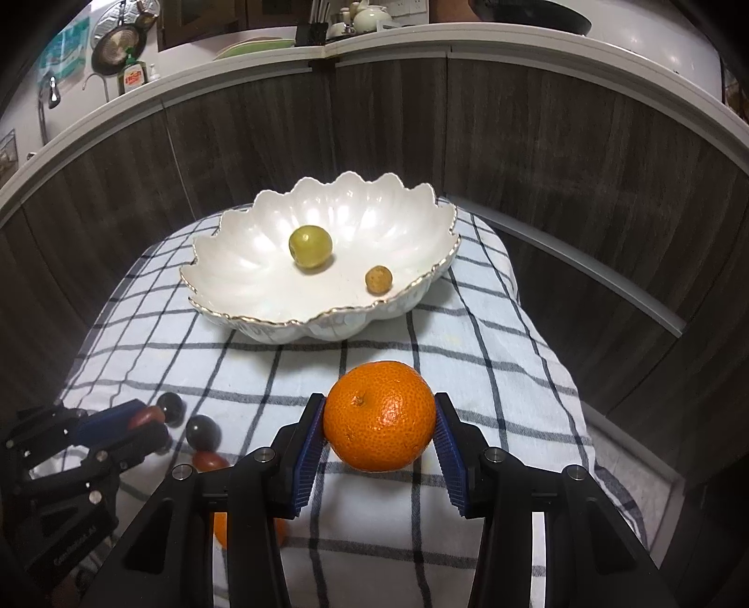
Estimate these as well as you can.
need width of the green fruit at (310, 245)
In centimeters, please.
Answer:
approx. 4.6 cm
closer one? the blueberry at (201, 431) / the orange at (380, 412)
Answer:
the orange
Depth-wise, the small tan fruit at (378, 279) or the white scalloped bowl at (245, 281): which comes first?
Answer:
the small tan fruit
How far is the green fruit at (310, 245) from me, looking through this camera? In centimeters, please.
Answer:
approx. 28.6 cm
